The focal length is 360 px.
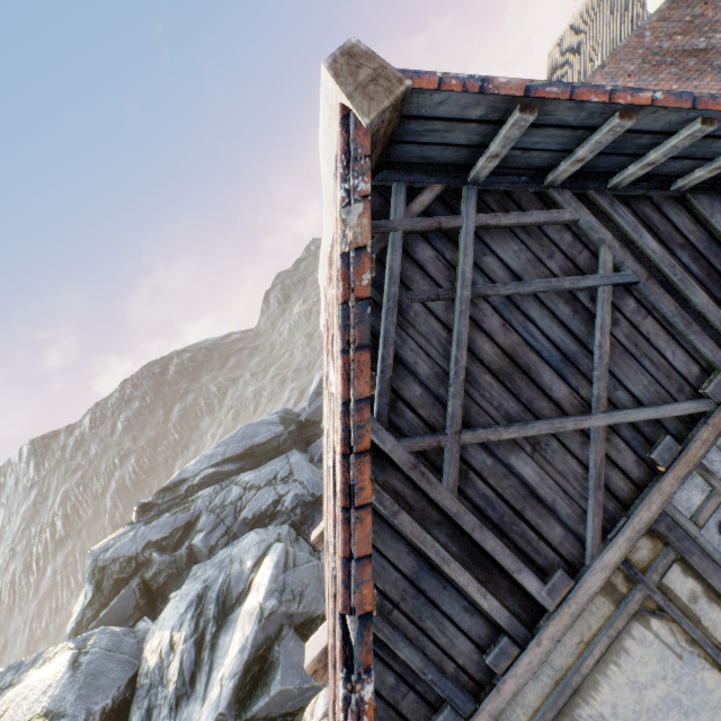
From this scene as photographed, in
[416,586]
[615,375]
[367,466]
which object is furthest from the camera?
[615,375]

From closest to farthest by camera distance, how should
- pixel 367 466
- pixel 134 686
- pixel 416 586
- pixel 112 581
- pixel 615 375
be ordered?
pixel 367 466 < pixel 416 586 < pixel 615 375 < pixel 134 686 < pixel 112 581

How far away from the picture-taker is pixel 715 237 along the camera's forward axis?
2.51 meters

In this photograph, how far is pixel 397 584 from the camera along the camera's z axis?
2.13 m

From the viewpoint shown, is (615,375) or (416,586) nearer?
(416,586)

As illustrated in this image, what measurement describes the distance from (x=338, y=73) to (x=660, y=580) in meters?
3.72

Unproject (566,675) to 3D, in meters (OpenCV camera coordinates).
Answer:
(1.42, 2.17, 2.48)

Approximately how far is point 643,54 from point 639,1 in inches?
222

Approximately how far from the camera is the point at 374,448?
216 cm

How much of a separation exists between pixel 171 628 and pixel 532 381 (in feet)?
45.8

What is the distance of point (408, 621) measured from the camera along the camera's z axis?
213 cm

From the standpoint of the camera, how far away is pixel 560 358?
7.64 ft

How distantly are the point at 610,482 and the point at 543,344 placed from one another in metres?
0.99

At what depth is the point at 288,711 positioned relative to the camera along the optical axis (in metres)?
8.31

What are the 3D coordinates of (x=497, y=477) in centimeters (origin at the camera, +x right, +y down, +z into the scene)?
(85, 72, 224)

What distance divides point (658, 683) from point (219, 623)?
38.0ft

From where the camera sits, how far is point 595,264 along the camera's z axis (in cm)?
239

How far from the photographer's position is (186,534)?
17094 millimetres

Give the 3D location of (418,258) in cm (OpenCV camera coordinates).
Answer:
(36, -64, 226)

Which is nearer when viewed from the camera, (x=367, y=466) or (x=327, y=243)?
(x=367, y=466)

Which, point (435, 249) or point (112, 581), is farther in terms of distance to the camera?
point (112, 581)

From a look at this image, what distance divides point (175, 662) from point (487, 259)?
13384mm

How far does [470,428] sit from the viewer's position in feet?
7.33
